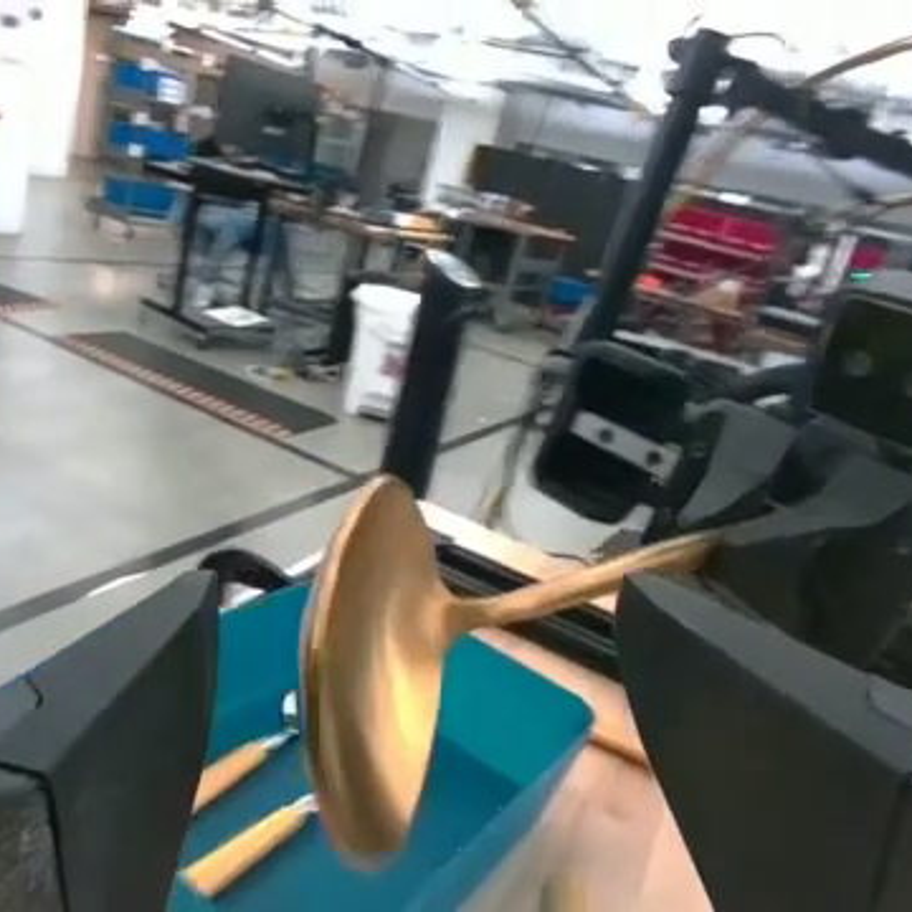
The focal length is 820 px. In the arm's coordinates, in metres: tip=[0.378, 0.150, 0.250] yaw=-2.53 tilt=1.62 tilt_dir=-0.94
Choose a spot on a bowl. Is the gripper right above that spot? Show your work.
Bowl: at (378, 665)
Going straight down, the gripper lands at: (400, 679)
Offset right in the picture ≈ -0.003 m
Offset up in the picture ≈ 0.001 m
Picture right, in the arm's axes = (cos(yaw), sin(yaw)) = (cos(-2.53), sin(-2.53)) = (-0.819, -0.574)
Picture up, in the arm's axes = (-sin(yaw), cos(yaw)) = (0.574, -0.819)
Move = offset right × picture right + offset up × picture up = -0.003 × (-0.819, -0.574) + 0.001 × (0.574, -0.819) = (0.003, 0.001) m
Target = tip + move = (0.378, 0.150) + (0.003, 0.001) = (0.381, 0.151) m
Distance to move = √(0.003² + 0.001²) = 0.003 m
Lined up (within 0.02 m)? 0.003 < 0.02, so yes
